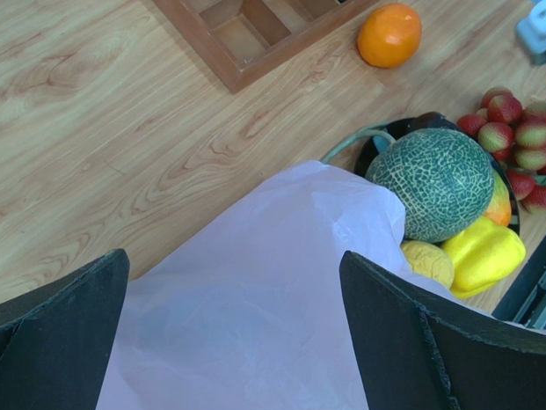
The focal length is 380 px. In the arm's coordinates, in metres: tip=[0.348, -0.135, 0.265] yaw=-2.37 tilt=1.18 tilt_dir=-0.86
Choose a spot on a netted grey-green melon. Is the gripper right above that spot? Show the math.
Netted grey-green melon: pixel (441, 182)
Where the gripper would land: (207, 292)
Error right in the picture ~ 0.209 m
Error up in the picture ~ 0.105 m
Picture right, in the arm's axes = (cos(yaw), sin(yaw)) = (cos(-2.37), sin(-2.37)) = (-0.717, -0.697)
Picture up, in the arm's axes = (-sin(yaw), cos(yaw)) = (0.697, -0.717)
Move = error right * picture right + error up * picture up = 0.209 * (-0.717, -0.697) + 0.105 * (0.697, -0.717) = (-0.077, -0.221) m
Goal = tip + move = (0.348, -0.135) + (-0.077, -0.221) = (0.271, -0.356) m
Distance to move = sqrt((-0.077)**2 + (-0.221)**2) = 0.234 m
Lined up (within 0.02 m)? 0.234 >= 0.02, so no
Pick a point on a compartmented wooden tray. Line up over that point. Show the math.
Compartmented wooden tray: pixel (243, 45)
Where the gripper would land: (207, 292)
Error right in the picture ~ 0.044 m
Error up in the picture ~ 0.324 m
Picture right, in the arm's axes = (cos(yaw), sin(yaw)) = (cos(-2.37), sin(-2.37)) = (-0.717, -0.697)
Picture up, in the arm's axes = (-sin(yaw), cos(yaw)) = (0.697, -0.717)
Move = error right * picture right + error up * picture up = 0.044 * (-0.717, -0.697) + 0.324 * (0.697, -0.717) = (0.194, -0.263) m
Goal = tip + move = (0.348, -0.135) + (0.194, -0.263) = (0.542, -0.398) m
Distance to move = sqrt(0.194**2 + (-0.263)**2) = 0.327 m
Already lined up (within 0.02 m)? 0.327 >= 0.02, so no
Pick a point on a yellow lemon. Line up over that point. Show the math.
Yellow lemon: pixel (427, 262)
Where the gripper would land: (207, 292)
Error right in the picture ~ 0.212 m
Error up in the picture ~ 0.038 m
Picture right, in the arm's axes = (cos(yaw), sin(yaw)) = (cos(-2.37), sin(-2.37)) = (-0.717, -0.697)
Picture up, in the arm's axes = (-sin(yaw), cos(yaw)) = (0.697, -0.717)
Move = error right * picture right + error up * picture up = 0.212 * (-0.717, -0.697) + 0.038 * (0.697, -0.717) = (-0.126, -0.175) m
Goal = tip + move = (0.348, -0.135) + (-0.126, -0.175) = (0.222, -0.310) m
Distance to move = sqrt((-0.126)**2 + (-0.175)**2) = 0.216 m
Already lined up (within 0.02 m)? 0.216 >= 0.02, so no
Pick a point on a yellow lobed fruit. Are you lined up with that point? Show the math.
Yellow lobed fruit: pixel (485, 253)
Where the gripper would land: (207, 292)
Error right in the picture ~ 0.286 m
Error up in the picture ~ 0.051 m
Picture right, in the arm's axes = (cos(yaw), sin(yaw)) = (cos(-2.37), sin(-2.37)) = (-0.717, -0.697)
Picture up, in the arm's axes = (-sin(yaw), cos(yaw)) = (0.697, -0.717)
Move = error right * picture right + error up * picture up = 0.286 * (-0.717, -0.697) + 0.051 * (0.697, -0.717) = (-0.170, -0.236) m
Goal = tip + move = (0.348, -0.135) + (-0.170, -0.236) = (0.178, -0.371) m
Distance to move = sqrt((-0.170)**2 + (-0.236)**2) = 0.291 m
Lined up (within 0.02 m)? 0.291 >= 0.02, so no
